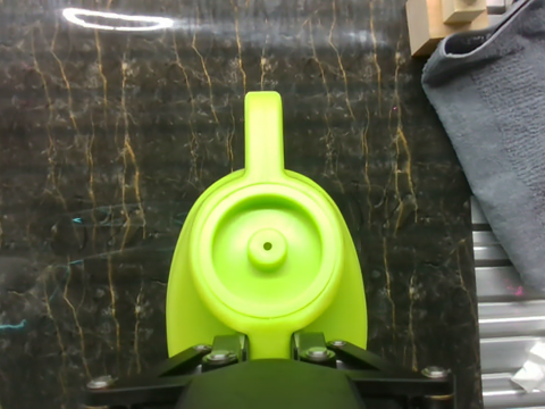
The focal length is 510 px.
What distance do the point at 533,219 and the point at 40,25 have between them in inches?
22.06

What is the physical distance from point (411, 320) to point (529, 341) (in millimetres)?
135

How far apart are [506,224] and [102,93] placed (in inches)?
17.74

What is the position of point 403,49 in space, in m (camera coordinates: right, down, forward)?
(0.145, -0.171, 0.565)

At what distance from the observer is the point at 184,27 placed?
553mm

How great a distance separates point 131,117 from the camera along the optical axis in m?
0.549

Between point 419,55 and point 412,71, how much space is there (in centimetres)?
1.8

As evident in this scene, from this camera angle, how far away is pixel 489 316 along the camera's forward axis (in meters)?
0.567

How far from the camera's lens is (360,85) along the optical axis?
562 mm

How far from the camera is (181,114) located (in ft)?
1.809

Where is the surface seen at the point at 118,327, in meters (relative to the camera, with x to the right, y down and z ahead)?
(-0.162, 0.130, 0.546)

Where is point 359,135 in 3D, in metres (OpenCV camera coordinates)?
(0.095, -0.075, 0.561)

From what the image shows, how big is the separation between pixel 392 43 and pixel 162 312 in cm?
38.4

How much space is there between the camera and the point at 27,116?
543 mm

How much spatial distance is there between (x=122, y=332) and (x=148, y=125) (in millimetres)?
221

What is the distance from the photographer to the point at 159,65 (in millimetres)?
551

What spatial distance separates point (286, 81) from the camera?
0.558 meters

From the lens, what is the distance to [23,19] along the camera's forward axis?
54.4 cm
